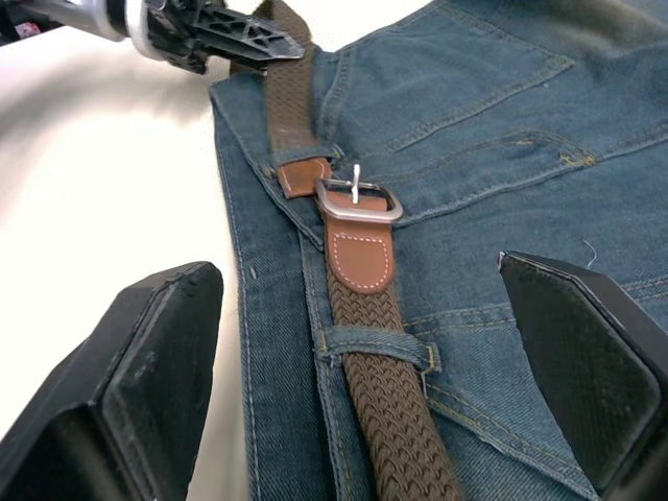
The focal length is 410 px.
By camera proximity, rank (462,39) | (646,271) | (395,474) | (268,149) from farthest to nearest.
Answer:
(462,39)
(268,149)
(646,271)
(395,474)

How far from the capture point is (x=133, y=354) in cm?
6.0

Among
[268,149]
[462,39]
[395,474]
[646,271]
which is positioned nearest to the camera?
[395,474]

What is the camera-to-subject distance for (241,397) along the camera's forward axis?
153 millimetres

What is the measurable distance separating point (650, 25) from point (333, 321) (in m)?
0.292

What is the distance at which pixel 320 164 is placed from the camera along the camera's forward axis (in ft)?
0.715

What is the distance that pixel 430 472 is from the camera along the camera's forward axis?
0.380 ft

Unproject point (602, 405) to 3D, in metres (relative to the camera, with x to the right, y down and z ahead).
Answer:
(0.044, 0.026, 0.065)

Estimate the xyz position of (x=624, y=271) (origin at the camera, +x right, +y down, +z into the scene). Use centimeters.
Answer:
(12.3, 1.2, 16.9)

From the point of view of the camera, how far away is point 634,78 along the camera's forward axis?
0.253m

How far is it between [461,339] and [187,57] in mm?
230

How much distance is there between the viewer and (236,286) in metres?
0.186

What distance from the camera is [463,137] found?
24.6cm

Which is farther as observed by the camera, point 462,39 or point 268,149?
point 462,39

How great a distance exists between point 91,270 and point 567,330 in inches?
8.18

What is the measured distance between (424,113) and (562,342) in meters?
0.214

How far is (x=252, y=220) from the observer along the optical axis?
20.5 cm

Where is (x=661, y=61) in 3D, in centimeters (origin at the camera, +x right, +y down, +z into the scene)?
(20.6, -11.3, 25.2)

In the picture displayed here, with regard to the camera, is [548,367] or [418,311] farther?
[418,311]

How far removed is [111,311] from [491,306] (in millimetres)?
143

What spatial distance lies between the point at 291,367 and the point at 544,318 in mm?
98

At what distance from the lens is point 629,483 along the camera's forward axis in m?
0.061
